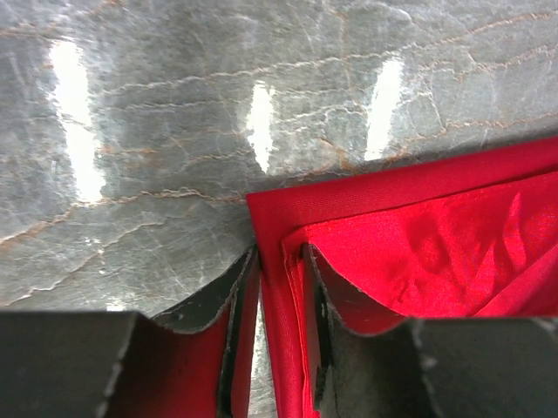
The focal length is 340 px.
Q: What distance is the spot at pixel (534, 220) from the camera at? Give it in inches. Roughly is fine.
A: 8
Q: distance from camera to the spot at pixel (64, 274)? Give it in inches. Roughly is fine.
A: 5
Q: Looking at this photo, what's the depth of the spot at pixel (438, 149)? Give it in inches. Roughly is fine.
A: 6
Q: What's the z-distance of the spot at pixel (227, 266) from the camera? Give it in inches. Roughly is fine.
A: 6
Q: How far is the spot at pixel (227, 266) to the spot at pixel (438, 149)? Give it in inches. Roughly is fine.
A: 4
Q: Between the spot at pixel (505, 232) and the spot at pixel (497, 74), which is nearer the lens?
A: spot at pixel (497, 74)
